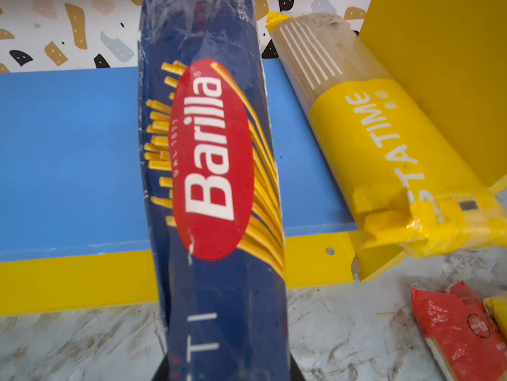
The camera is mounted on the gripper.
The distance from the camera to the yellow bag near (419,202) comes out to 12 centimetres.
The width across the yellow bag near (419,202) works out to 7 centimetres.
